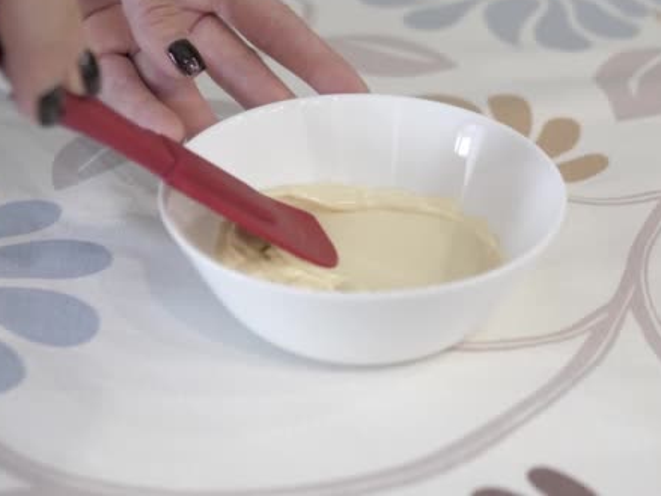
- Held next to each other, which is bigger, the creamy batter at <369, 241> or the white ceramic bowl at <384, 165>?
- The white ceramic bowl.
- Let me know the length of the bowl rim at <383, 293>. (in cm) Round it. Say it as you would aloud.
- Thirteen centimetres.
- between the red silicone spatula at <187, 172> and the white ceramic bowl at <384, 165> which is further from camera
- The white ceramic bowl.
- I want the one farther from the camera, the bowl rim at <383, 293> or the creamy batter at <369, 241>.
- The creamy batter.
